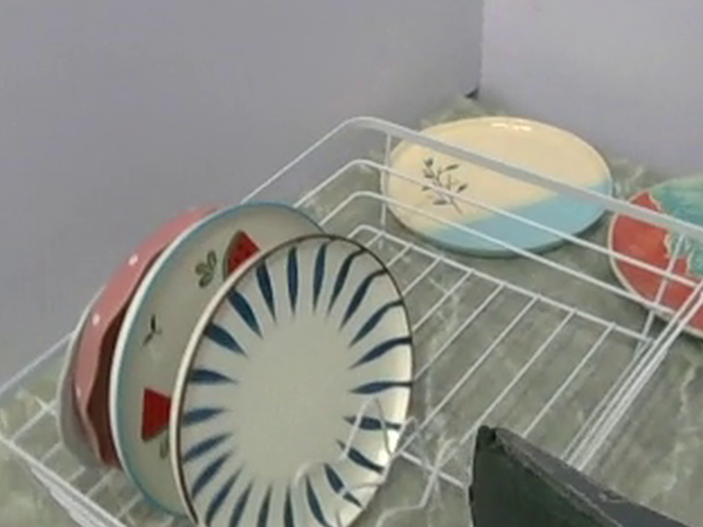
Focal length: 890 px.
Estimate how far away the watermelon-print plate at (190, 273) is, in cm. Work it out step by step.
True size ≈ 17.5 cm
Opposite edges: (125, 470), (255, 202)
Size in the image = sqrt((255 - 125)^2 + (470 - 202)^2) = 298 px
Depth = focal length * true size / size in the image = 890 * 17.5 / 298 = 52.3 cm
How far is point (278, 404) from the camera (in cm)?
52.8
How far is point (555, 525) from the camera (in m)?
0.107
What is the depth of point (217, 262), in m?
0.530
